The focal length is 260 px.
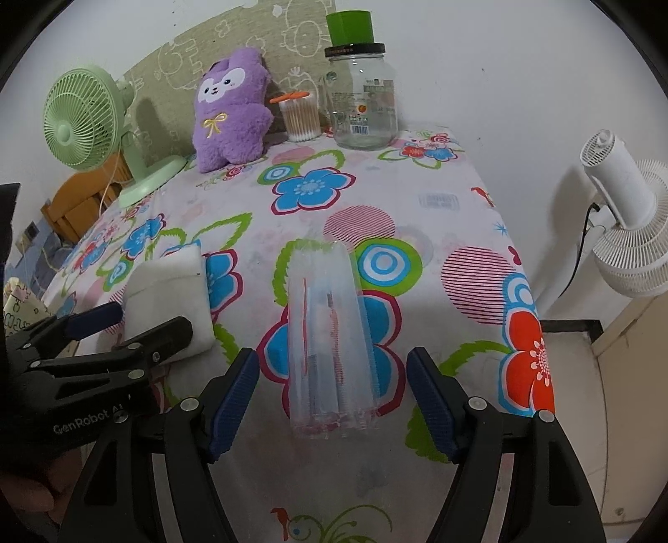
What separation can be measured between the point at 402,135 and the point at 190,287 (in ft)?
1.095

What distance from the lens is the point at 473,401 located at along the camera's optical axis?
0.071 m

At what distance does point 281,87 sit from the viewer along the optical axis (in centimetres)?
34.3

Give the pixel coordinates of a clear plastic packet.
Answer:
[330,338]

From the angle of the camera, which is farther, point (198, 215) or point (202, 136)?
point (202, 136)

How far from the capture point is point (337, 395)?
96 mm

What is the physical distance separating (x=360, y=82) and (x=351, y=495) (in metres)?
0.349

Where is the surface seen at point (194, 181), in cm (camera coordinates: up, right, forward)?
(16.2, -21.2, 33.3)

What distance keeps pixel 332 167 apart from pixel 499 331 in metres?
0.234

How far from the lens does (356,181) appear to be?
0.236 m

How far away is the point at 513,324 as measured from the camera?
0.120 m

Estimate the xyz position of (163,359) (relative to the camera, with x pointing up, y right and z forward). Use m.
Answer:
(-0.038, -0.088, 0.109)

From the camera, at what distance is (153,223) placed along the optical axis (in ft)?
0.891

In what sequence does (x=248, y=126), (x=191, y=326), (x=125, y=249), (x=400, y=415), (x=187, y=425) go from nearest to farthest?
(x=187, y=425)
(x=400, y=415)
(x=191, y=326)
(x=125, y=249)
(x=248, y=126)

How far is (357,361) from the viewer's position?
105 mm

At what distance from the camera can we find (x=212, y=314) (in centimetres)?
15.8

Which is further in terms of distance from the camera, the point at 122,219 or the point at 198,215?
the point at 122,219

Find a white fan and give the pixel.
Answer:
[626,225]

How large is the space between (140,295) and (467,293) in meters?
0.219
